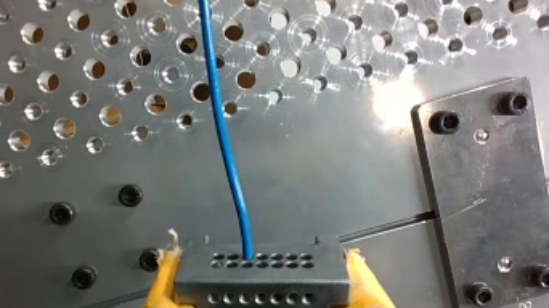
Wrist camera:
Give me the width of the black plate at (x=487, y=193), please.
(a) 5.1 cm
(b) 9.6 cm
a
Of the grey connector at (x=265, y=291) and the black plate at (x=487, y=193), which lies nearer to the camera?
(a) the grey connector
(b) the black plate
a
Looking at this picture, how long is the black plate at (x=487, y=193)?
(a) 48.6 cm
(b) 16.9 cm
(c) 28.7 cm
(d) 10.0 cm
d
